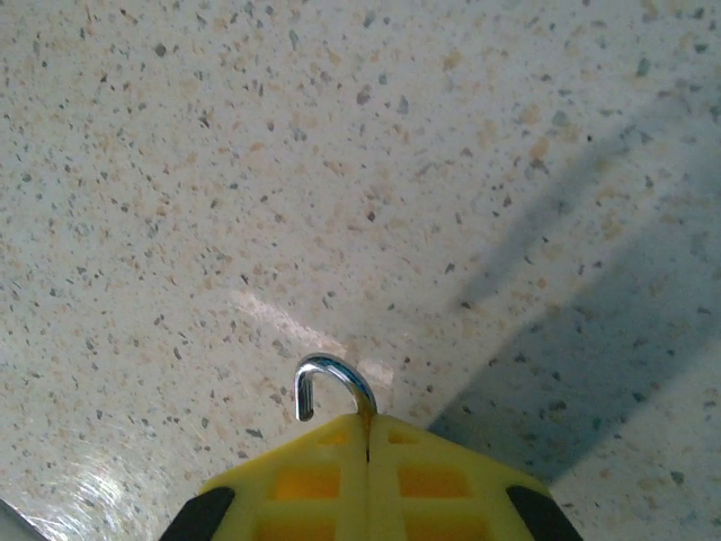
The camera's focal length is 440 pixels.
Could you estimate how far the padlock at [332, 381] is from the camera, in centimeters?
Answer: Approx. 11.6 centimeters.
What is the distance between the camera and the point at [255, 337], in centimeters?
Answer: Approx. 12.3 centimeters.
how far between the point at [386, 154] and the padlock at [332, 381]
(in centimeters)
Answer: Approx. 5.9 centimeters.
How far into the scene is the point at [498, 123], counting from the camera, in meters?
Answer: Approx. 0.092 meters.
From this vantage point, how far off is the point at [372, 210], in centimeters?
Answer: Approx. 10.5 centimeters.
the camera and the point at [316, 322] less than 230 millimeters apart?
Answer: Yes.
